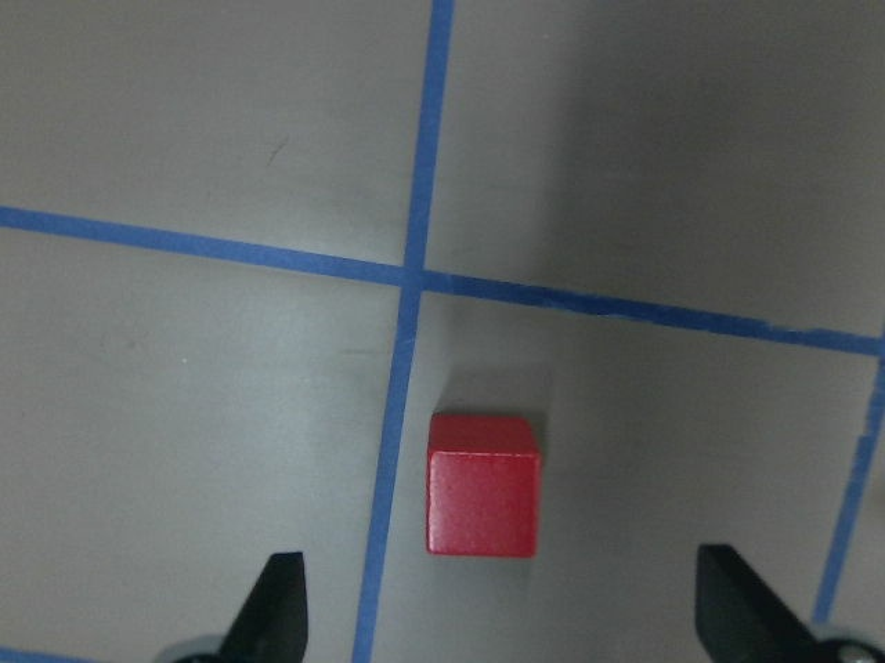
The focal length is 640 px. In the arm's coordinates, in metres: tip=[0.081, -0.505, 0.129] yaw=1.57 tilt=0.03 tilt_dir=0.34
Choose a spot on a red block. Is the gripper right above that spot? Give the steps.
Red block: pixel (484, 459)
Where the gripper would land: (471, 409)
Offset right in the picture ~ 0.003 m
Offset up in the picture ~ -0.008 m
Picture right, in the arm's axes = (cos(yaw), sin(yaw)) = (cos(1.57), sin(1.57)) = (0.001, 1.000)
Picture up, in the arm's axes = (-sin(yaw), cos(yaw)) = (-1.000, 0.001)
Move = offset right * picture right + offset up * picture up = 0.003 * (0.001, 1.000) + (-0.008) * (-1.000, 0.001) = (0.008, 0.003) m
New position = tip + move = (0.081, -0.505) + (0.008, 0.003) = (0.089, -0.502) m
Distance to move = sqrt(0.008**2 + 0.003**2) = 0.009 m
Lined up (within 0.02 m)? 0.009 < 0.02, so yes
